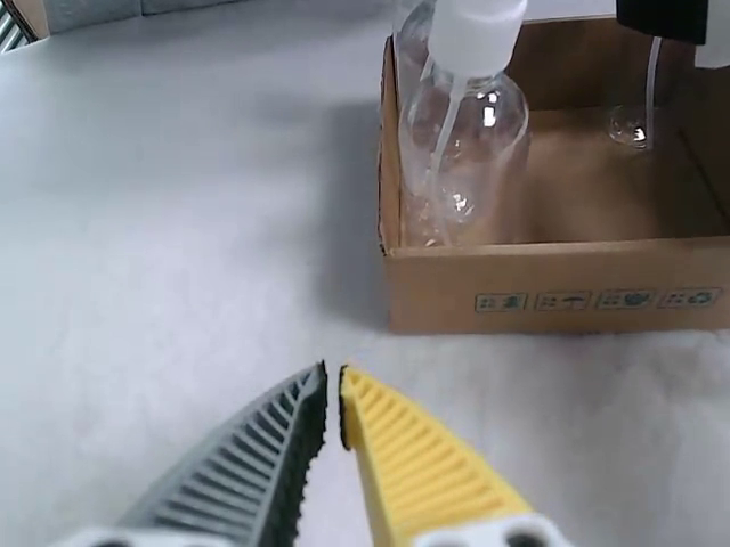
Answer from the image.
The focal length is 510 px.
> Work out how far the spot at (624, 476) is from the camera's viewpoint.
Around 209mm.
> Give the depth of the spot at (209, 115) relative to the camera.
Around 373mm.
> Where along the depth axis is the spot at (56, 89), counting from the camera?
Around 416mm.
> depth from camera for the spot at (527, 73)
Around 331mm.
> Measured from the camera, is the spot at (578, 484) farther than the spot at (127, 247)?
No.
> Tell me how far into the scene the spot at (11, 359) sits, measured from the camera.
Around 264mm.
